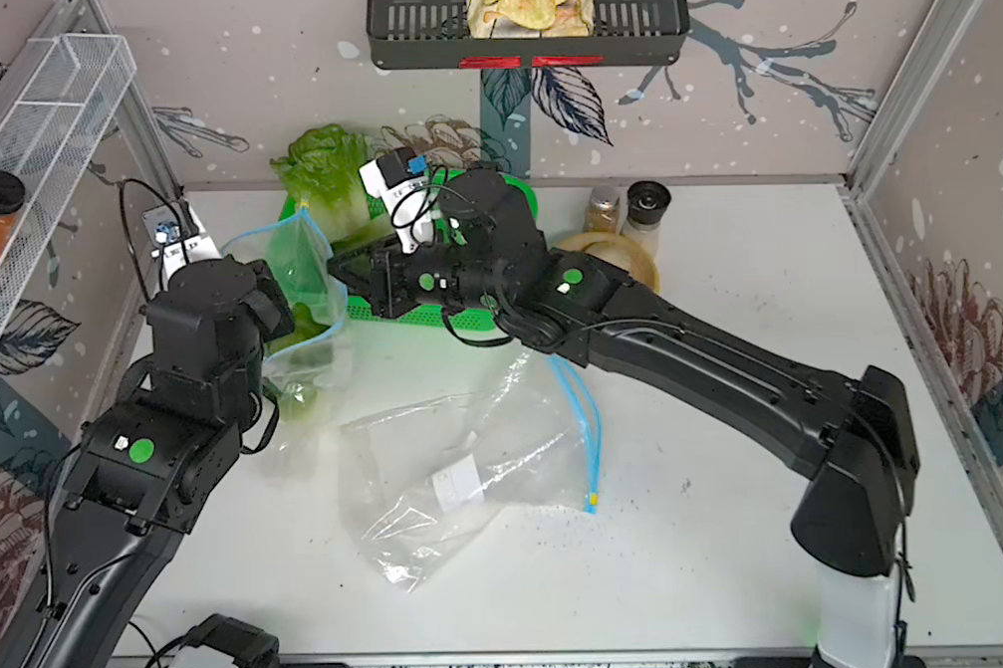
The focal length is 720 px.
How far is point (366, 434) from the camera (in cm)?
92.6
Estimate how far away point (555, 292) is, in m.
0.569
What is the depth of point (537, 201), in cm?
108.8
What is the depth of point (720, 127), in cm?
122.8
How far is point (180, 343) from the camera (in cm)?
46.8
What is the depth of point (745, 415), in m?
0.500
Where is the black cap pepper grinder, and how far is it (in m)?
(649, 199), 1.054 m
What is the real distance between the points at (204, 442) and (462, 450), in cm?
48.5
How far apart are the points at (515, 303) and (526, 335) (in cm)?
3.3
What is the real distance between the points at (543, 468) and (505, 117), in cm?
57.6
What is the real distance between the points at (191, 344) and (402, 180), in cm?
24.2
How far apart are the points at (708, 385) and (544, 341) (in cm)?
12.5
